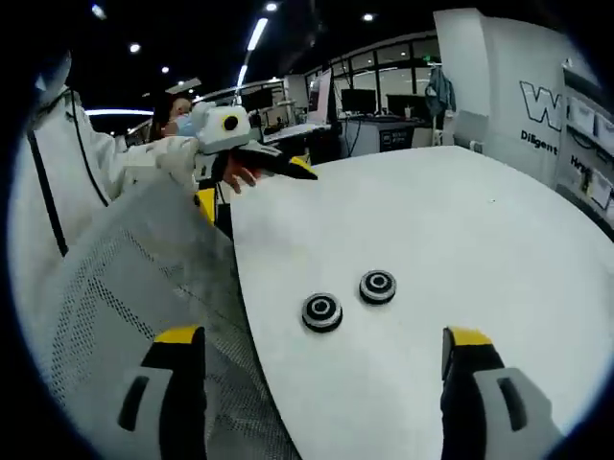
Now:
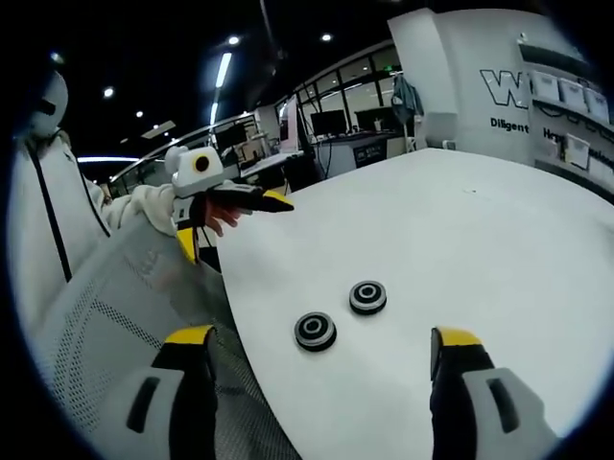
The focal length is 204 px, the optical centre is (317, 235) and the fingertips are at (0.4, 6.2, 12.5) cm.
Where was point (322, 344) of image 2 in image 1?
[328, 326]
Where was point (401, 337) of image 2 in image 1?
[407, 333]
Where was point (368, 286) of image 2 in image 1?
[380, 275]
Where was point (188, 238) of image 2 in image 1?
[209, 198]
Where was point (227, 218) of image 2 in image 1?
[247, 177]
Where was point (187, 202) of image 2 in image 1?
[210, 159]
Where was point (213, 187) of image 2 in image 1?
[238, 146]
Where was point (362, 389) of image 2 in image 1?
[362, 382]
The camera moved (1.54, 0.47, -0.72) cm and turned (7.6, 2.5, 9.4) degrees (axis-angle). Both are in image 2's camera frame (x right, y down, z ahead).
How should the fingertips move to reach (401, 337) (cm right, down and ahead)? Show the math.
Same point in image 1: (407, 333)
Lens distortion: too large to triangulate
Estimated depth ~ 17.6 cm
Right of the camera ~ 8.5 cm
Down from the camera ~ 10.4 cm
From the fingertips = (right, down, depth) - fingertips = (8.5, 10.4, 17.6) - (0.4, 6.2, 12.5) = (8.1, 4.2, 5.1) cm
Between the fingers? no
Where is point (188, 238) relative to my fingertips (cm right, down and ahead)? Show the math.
Same point in image 1: (209, 198)
Lens distortion: too large to triangulate
Estimated depth ~ 19.8 cm
Right of the camera ~ -14.6 cm
Down from the camera ~ 0.2 cm
From the fingertips = (right, down, depth) - fingertips = (-14.6, 0.2, 19.8) - (0.4, 6.2, 12.5) = (-15.0, -6.0, 7.3) cm
Between the fingers? no
